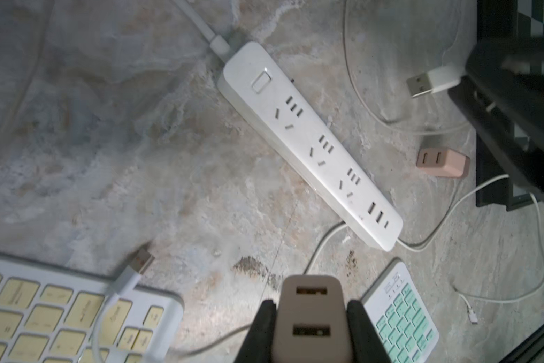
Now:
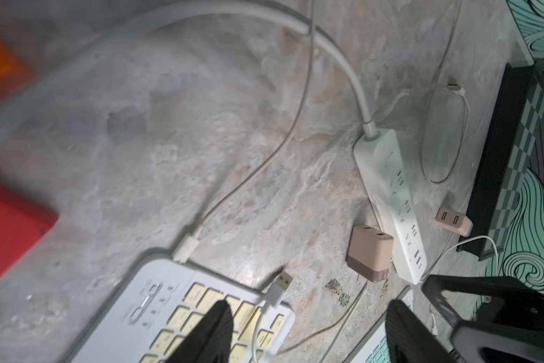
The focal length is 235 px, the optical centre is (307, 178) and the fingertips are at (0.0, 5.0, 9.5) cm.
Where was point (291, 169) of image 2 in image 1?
[113, 119]
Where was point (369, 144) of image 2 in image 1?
[223, 68]
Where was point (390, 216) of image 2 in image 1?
[296, 159]
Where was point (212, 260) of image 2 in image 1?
[14, 244]
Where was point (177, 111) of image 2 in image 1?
out of view
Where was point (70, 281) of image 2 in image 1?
out of view
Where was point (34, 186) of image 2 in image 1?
out of view
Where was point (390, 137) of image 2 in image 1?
[251, 52]
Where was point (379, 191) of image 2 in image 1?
[264, 128]
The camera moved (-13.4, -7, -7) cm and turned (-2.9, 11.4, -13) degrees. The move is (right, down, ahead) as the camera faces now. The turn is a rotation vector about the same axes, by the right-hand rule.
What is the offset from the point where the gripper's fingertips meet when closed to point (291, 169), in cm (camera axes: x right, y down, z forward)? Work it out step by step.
Match in image 1: (113, 119)
Lens distortion: small
Corrected for the turn = (113, 119) rotated by (2.9, -11.4, 13) degrees = (38, 33)
Parallax in x = 38 − 291 = -253 px
Pixels from centre = 38 − 307 = -269 px
Depth = (focal length × move right − pixels from centre × move ahead) / parallax = (235 × (-13.4) − (-269) × (-7)) / (-253) = (-3149 − 1883) / (-253) = -5032 / (-253) = 19.9 cm
Right of the camera = (x − centre x) × depth / focal length = (291 − 307) × 19.9 / 235 = -1.4 cm
Down from the camera = (y − centre y) × depth / focal length = (169 − 178) × 19.9 / 235 = -0.8 cm
From the fingertips = (right, down, depth) − fingertips = (-1.4, -0.8, 19.9) − (0.0, 5.0, 9.5) = (-1.4, -5.8, 10.4) cm
Between the fingers? no
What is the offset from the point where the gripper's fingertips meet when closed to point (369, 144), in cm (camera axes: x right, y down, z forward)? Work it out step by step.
Match in image 1: (223, 68)
Lens distortion: small
Corrected for the turn = (223, 68) rotated by (2.9, -11.4, 13) degrees = (195, 19)
Parallax in x = 195 − 369 = -174 px
Pixels from centre = 195 − 307 = -112 px
Depth = (focal length × move right − pixels from centre × move ahead) / parallax = (235 × (-13.4) − (-112) × (-7)) / (-174) = (-3149 − 784) / (-174) = -3933 / (-174) = 22.6 cm
Right of the camera ≈ 6.0 cm
Down from the camera ≈ -3.0 cm
From the fingertips = (right, down, depth) − fingertips = (6.0, -3.0, 22.6) − (0.0, 5.0, 9.5) = (6.0, -8.0, 13.1) cm
Between the fingers? no
